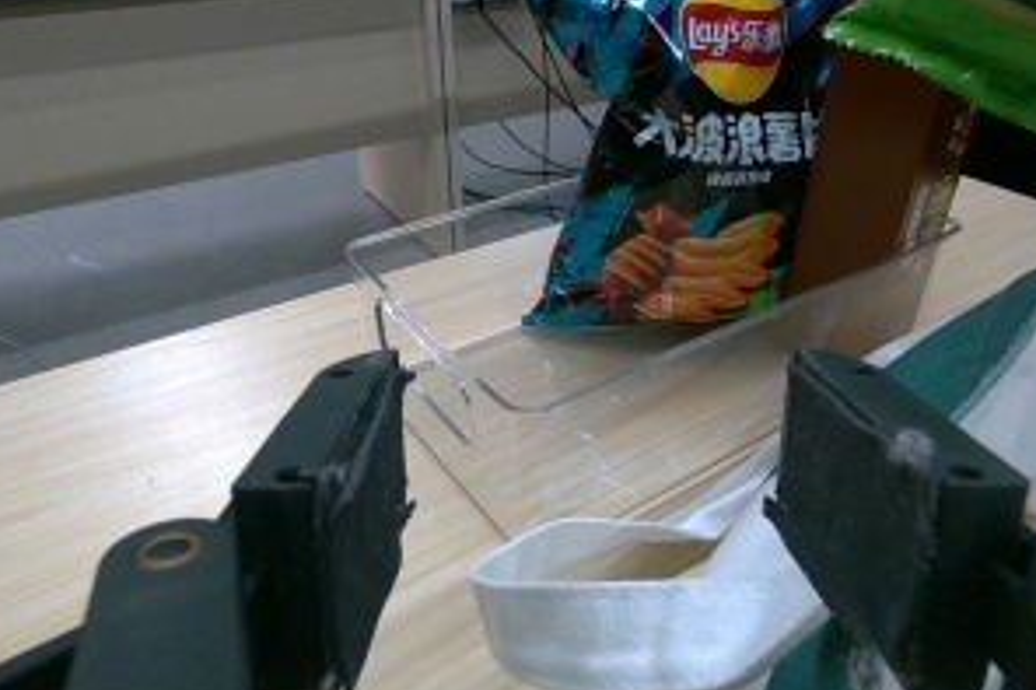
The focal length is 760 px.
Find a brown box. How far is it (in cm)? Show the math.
Pixel: (883, 159)
Edge pixels: (815, 169), (951, 198)
Span in pixels = sqrt((951 - 815)**2 + (198 - 169)**2) = 139 px
Real span ~ 6.3 cm
Depth = focal length * real span / span in pixels = 760 * 6.3 / 139 = 34.4 cm
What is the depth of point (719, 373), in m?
0.311
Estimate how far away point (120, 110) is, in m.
1.311
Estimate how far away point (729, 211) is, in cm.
35.1
